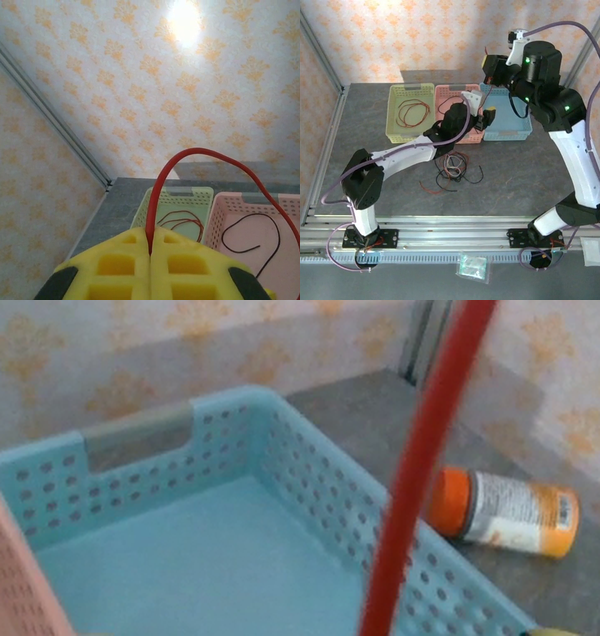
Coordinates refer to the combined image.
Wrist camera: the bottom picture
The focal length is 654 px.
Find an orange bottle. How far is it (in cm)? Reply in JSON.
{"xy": [504, 511], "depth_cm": 48.5}
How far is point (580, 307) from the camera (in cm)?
58.8
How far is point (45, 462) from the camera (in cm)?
40.6
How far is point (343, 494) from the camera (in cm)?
44.7
